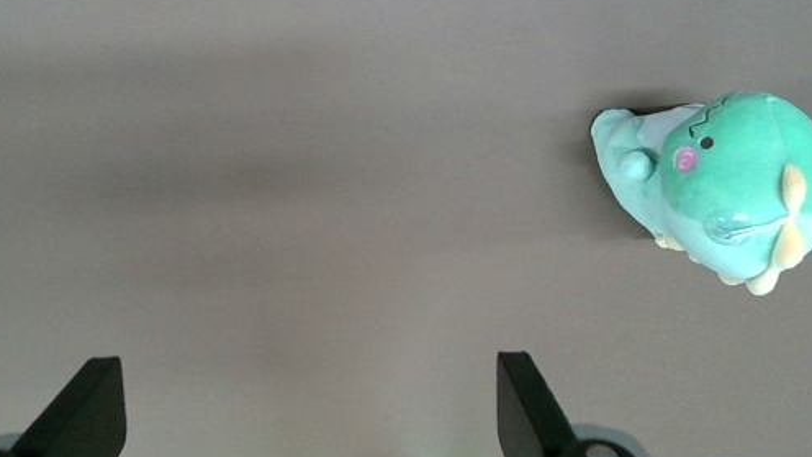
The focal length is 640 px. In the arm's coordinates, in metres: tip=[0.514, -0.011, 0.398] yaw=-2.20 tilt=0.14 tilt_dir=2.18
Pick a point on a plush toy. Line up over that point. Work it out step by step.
Plush toy: at (719, 187)
Where the gripper would land: (357, 88)
Gap right in the picture ≈ 0.235 m
Gap up in the picture ≈ -0.036 m
Picture right, in the arm's axes = (cos(yaw), sin(yaw)) = (cos(-2.20), sin(-2.20)) = (-0.589, -0.808)
Picture up, in the arm's axes = (-sin(yaw), cos(yaw)) = (0.808, -0.589)
Move = gap right × picture right + gap up × picture up = 0.235 × (-0.589, -0.808) + (-0.036) × (0.808, -0.589) = (-0.168, -0.169) m
Goal = tip + move = (0.514, -0.011) + (-0.168, -0.169) = (0.346, -0.180) m
Length of the move = √((-0.168)² + (-0.169)²) = 0.238 m
Lined up before moving (within 0.02 m)? 0.238 ≥ 0.02, so no
